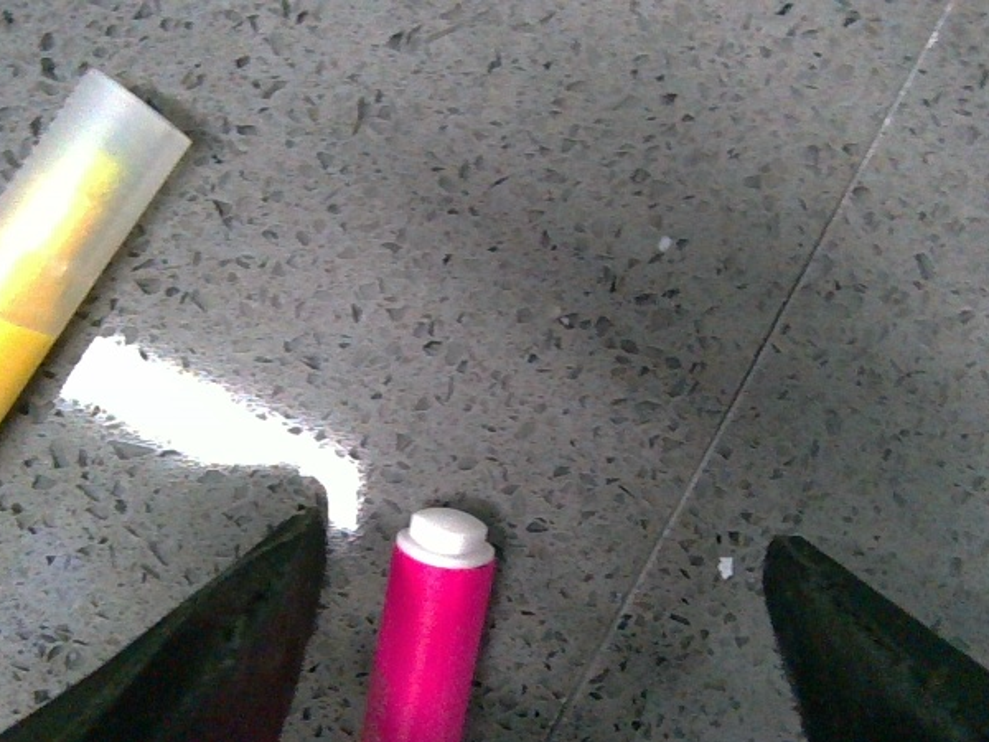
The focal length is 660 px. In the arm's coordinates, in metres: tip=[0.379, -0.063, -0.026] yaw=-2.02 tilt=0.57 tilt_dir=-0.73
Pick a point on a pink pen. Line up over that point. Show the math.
Pink pen: pixel (427, 662)
Spot straight below the gripper: (532, 543)
Offset right in the image ~ -0.017 m
Offset up in the image ~ -0.015 m
Image right, in the arm's axes = (cos(yaw), sin(yaw)) = (cos(-2.02), sin(-2.02)) = (-0.434, -0.901)
Image up, in the arm's axes = (-sin(yaw), cos(yaw)) = (0.901, -0.434)
Move = offset right * image right + offset up * image up = -0.017 * (-0.434, -0.901) + (-0.015) * (0.901, -0.434) = (-0.006, 0.022) m
New position = tip + move = (0.379, -0.063) + (-0.006, 0.022) = (0.373, -0.041) m
Distance to move = sqrt((-0.006)**2 + 0.022**2) = 0.023 m
Lined up already (within 0.02 m)? 0.023 >= 0.02, so no
